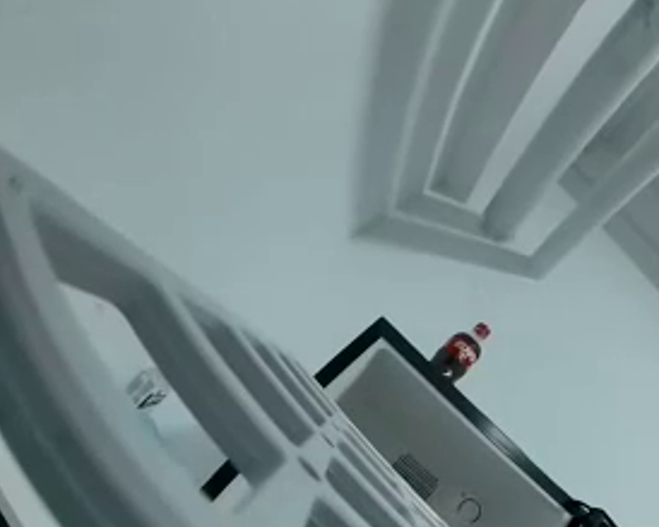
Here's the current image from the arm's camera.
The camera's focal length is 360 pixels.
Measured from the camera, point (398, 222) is 125.2 cm away.
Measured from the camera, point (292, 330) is 99.9 cm away.
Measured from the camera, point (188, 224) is 77.0 cm away.
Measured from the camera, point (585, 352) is 97.8 cm away.
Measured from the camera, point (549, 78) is 87.6 cm away.
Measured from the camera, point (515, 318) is 104.1 cm away.
